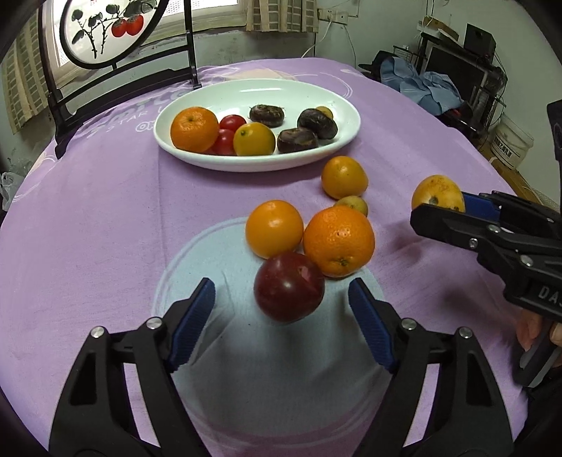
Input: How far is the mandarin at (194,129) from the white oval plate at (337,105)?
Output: Roughly 0.213 m
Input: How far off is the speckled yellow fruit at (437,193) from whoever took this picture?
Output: Roughly 0.098 m
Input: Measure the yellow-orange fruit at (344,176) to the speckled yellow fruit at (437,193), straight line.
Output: Roughly 0.077 m
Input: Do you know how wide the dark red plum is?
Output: Roughly 0.037 m
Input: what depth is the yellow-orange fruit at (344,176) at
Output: Roughly 0.162 m
